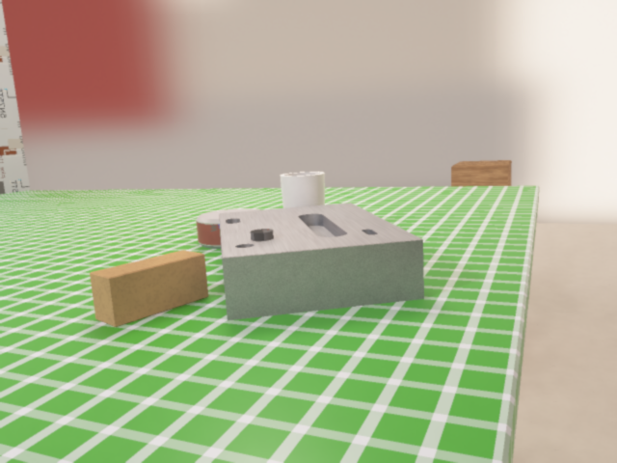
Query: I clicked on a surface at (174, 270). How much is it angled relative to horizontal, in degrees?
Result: 90
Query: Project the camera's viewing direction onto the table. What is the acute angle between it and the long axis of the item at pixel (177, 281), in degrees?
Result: 43
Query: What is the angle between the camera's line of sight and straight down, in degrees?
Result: 79
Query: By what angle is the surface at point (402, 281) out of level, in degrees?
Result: 90
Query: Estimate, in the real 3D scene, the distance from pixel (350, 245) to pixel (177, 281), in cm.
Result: 13.7
